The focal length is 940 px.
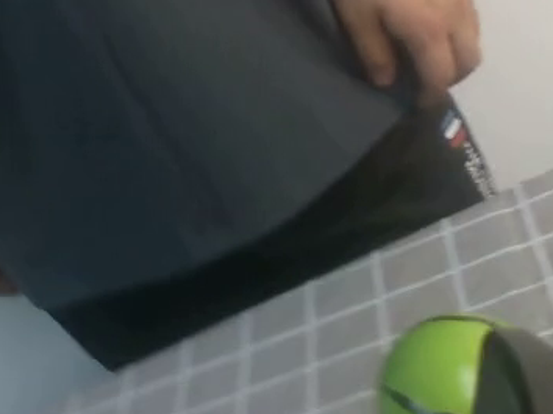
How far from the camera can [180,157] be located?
21.21 inches

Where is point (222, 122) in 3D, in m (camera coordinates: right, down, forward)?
(-0.030, -0.047, 0.525)

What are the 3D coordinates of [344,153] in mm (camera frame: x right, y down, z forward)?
(39, -31, 554)

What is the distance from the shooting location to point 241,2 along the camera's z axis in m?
0.515

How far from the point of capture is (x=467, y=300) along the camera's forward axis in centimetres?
52.8

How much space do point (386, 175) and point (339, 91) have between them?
9.9cm

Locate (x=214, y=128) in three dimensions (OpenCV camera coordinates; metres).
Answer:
(-0.034, -0.044, 0.526)

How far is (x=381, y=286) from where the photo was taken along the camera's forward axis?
589 millimetres

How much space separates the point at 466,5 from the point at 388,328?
188 mm

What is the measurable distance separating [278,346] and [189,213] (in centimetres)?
10.5

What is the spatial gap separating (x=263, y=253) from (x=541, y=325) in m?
0.222

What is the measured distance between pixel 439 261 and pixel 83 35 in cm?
24.9

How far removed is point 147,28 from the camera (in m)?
0.496

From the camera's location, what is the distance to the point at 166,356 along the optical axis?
26.13 inches

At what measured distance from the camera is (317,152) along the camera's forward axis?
0.547 meters

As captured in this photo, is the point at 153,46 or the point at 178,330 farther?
the point at 178,330

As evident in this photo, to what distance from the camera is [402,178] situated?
2.084 feet

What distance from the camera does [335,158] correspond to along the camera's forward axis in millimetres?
553

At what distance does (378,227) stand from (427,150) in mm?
60
